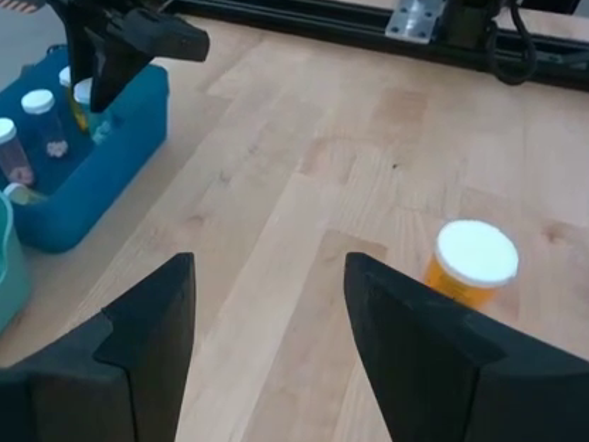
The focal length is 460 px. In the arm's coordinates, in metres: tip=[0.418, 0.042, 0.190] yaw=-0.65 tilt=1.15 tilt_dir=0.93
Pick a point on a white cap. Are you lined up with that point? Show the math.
White cap: at (476, 252)
Spot straight below the gripper: below the picture
Error right in the picture ≈ 0.131 m
Error up in the picture ≈ 0.103 m
Picture right, in the arm's axes = (cos(yaw), sin(yaw)) = (cos(-0.65), sin(-0.65)) = (0.796, -0.605)
Picture up, in the arm's axes = (-sin(yaw), cos(yaw)) = (0.605, 0.796)
Move = error right × picture right + error up × picture up = 0.131 × (0.796, -0.605) + 0.103 × (0.605, 0.796) = (0.167, 0.003) m
Target = tip + move = (0.418, 0.042) + (0.167, 0.003) = (0.585, 0.045) m
Length of the move = √(0.167² + 0.003²) = 0.167 m
Lined up (within 0.02 m)? 0.167 ≥ 0.02, so no
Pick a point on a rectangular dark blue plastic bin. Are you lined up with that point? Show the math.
Rectangular dark blue plastic bin: at (82, 179)
Spot straight below the gripper: below the picture
Error right in the picture ≈ -0.121 m
Error up in the picture ≈ 0.182 m
Picture right, in the arm's axes = (cos(yaw), sin(yaw)) = (cos(-0.65), sin(-0.65)) = (0.796, -0.605)
Picture up, in the arm's axes = (-sin(yaw), cos(yaw)) = (0.605, 0.796)
Move = error right × picture right + error up × picture up = -0.121 × (0.796, -0.605) + 0.182 × (0.605, 0.796) = (0.014, 0.218) m
Target = tip + move = (0.418, 0.042) + (0.014, 0.218) = (0.432, 0.260) m
Length of the move = √(0.014² + 0.218²) = 0.218 m
Lined up (within 0.02 m)? 0.218 ≥ 0.02, so no
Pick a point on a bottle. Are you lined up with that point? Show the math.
Bottle: at (38, 108)
Spot straight below the gripper: below the picture
Error right in the picture ≈ -0.174 m
Error up in the picture ≈ 0.260 m
Picture right, in the arm's axes = (cos(yaw), sin(yaw)) = (cos(-0.65), sin(-0.65)) = (0.796, -0.605)
Picture up, in the arm's axes = (-sin(yaw), cos(yaw)) = (0.605, 0.796)
Move = error right × picture right + error up × picture up = -0.174 × (0.796, -0.605) + 0.260 × (0.605, 0.796) = (0.019, 0.312) m
Target = tip + move = (0.418, 0.042) + (0.019, 0.312) = (0.437, 0.354) m
Length of the move = √(0.019² + 0.312²) = 0.313 m
Lined up (within 0.02 m)? 0.313 ≥ 0.02, so no
